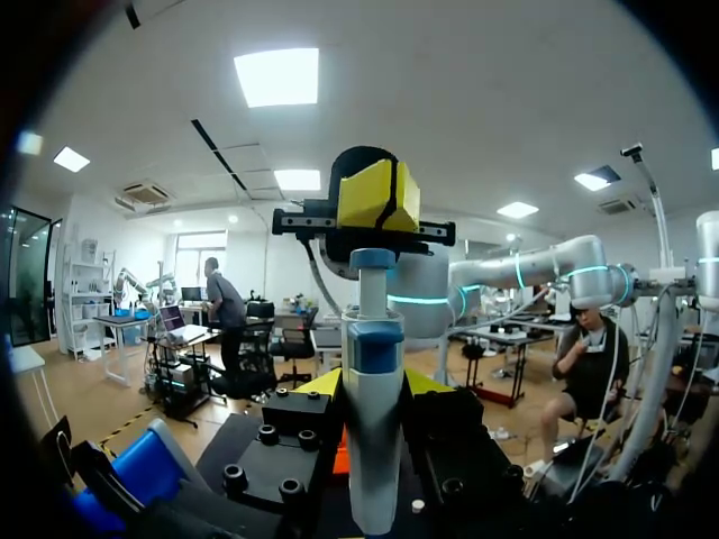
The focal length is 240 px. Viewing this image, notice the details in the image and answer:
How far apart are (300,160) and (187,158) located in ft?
4.65

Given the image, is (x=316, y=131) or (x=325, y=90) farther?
(x=316, y=131)

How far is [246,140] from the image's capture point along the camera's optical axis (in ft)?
6.12

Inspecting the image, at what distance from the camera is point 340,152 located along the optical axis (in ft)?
7.64

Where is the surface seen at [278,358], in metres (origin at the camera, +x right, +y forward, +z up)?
(-1.432, 3.357, -1.199)

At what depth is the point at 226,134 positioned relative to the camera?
1.67 metres

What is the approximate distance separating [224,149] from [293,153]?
0.80 m

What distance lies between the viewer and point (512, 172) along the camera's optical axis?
2.43 meters

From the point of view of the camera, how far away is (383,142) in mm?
2135

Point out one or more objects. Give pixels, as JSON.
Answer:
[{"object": "pipette", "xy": [373, 427]}]

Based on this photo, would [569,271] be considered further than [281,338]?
No

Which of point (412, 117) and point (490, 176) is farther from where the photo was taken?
point (490, 176)

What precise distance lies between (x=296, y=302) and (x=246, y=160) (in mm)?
2464

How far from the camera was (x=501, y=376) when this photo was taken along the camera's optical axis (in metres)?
2.80

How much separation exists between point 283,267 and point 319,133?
3.55m

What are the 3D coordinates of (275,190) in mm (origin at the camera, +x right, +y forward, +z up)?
(-1431, 3211, 1370)

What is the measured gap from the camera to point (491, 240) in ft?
19.46

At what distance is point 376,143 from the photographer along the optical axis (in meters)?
2.16
